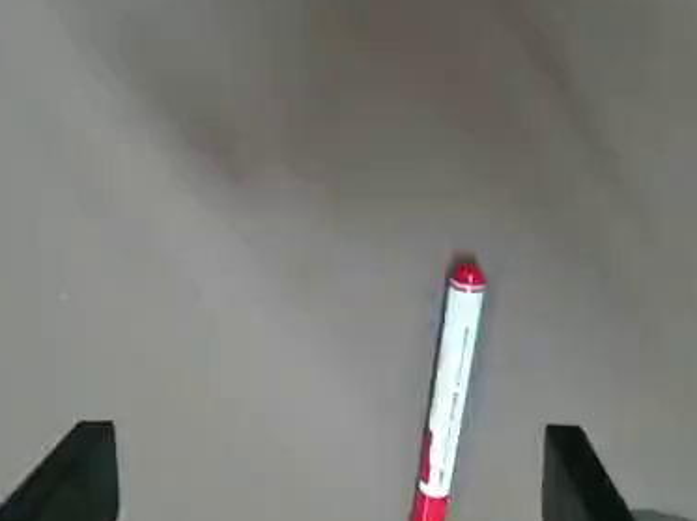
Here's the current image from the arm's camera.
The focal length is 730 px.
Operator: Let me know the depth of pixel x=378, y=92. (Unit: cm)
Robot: Around 29.9 centimetres
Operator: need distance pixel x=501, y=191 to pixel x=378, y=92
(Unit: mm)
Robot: Around 68 millimetres
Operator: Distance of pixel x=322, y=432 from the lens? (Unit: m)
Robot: Around 0.346 metres
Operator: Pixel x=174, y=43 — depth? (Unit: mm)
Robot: Around 293 millimetres
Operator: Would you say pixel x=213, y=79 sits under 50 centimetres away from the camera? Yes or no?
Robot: Yes
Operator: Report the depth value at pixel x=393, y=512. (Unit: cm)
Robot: Around 35.9 centimetres
